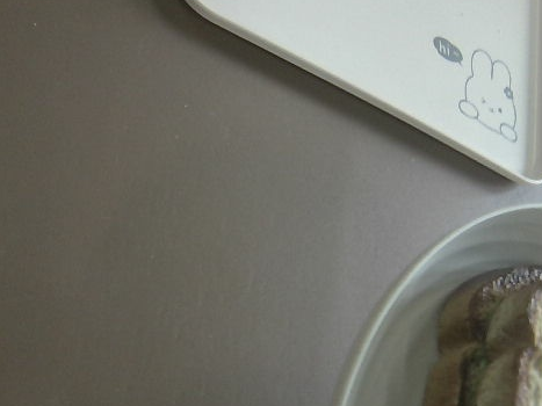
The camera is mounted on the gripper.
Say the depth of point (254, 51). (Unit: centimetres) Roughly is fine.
31
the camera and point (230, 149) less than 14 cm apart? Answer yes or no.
no
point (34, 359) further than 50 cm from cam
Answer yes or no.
no
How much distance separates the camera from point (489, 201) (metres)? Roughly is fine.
0.37
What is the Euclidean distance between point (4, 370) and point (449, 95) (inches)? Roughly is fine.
13
